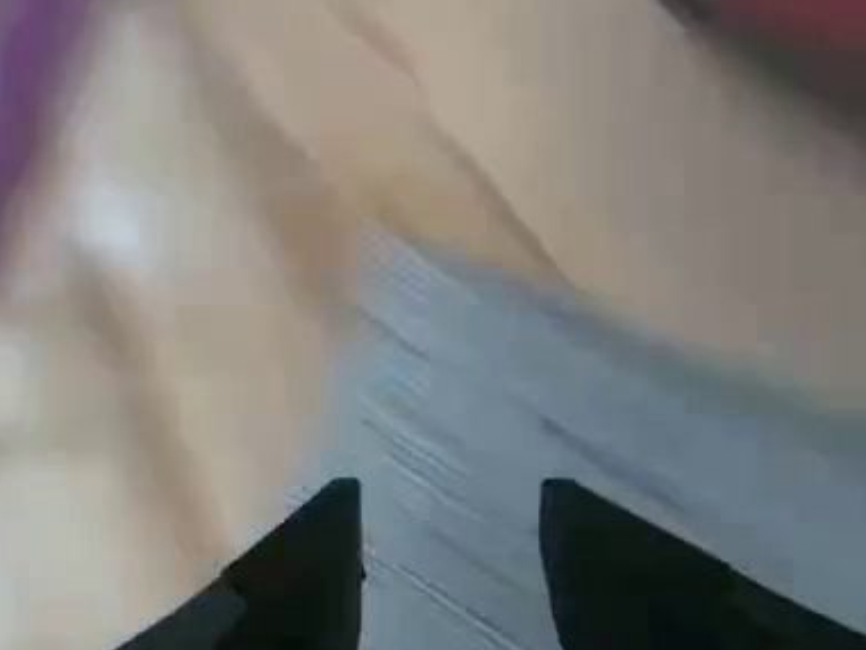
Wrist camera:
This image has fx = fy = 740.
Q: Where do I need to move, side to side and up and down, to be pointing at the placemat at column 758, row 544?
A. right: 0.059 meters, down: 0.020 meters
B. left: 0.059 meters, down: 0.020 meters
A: A
